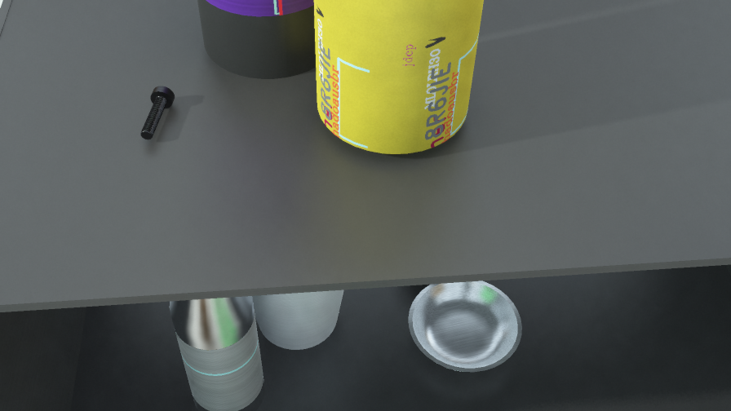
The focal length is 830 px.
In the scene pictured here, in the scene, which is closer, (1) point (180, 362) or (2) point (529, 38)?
(2) point (529, 38)

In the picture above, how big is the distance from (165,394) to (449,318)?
20.9 cm

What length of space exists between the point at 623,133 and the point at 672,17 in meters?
0.114

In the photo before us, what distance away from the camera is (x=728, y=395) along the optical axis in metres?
0.577

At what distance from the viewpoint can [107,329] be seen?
0.603 metres

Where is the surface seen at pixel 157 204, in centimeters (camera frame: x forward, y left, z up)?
(38.3, 9.6, 0.1)

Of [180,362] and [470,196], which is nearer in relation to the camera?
[470,196]

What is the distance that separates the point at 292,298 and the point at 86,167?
0.177 metres

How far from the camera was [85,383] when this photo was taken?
573mm

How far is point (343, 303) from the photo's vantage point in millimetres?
623

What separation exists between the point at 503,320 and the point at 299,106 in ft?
0.849

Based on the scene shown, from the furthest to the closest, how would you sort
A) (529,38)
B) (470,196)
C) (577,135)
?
(529,38) > (577,135) > (470,196)

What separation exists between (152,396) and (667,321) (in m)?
0.378

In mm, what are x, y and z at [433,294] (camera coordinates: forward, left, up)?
(614, -51, -66)

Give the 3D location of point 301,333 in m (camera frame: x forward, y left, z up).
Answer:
(0.574, 0.044, -0.089)

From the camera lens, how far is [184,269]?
1.173ft

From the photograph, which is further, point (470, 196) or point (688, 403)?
point (688, 403)

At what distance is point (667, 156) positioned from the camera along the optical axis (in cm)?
41.1

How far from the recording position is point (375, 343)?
1.968ft

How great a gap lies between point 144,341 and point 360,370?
0.157 m

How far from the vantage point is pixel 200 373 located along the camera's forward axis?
51.0 centimetres

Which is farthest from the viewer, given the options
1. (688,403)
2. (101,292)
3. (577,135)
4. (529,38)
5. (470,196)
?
(688,403)

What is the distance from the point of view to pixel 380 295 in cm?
62.9
